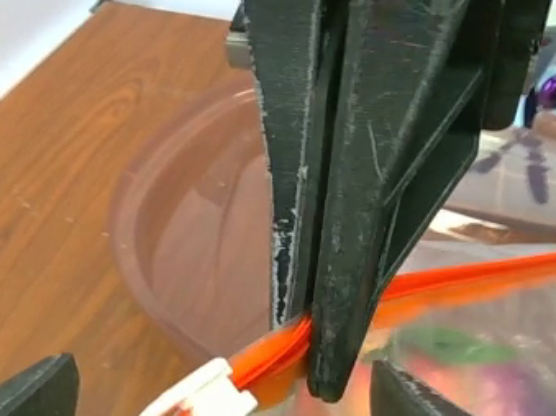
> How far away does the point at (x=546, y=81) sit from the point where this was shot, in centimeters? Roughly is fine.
80
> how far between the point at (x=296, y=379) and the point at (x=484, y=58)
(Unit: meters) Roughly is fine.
0.08
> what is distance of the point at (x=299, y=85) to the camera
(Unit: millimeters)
115
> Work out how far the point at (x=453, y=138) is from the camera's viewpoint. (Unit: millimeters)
155
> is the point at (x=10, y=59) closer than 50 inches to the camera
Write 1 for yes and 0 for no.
1
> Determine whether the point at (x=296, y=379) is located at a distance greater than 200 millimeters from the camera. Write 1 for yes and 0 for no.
0
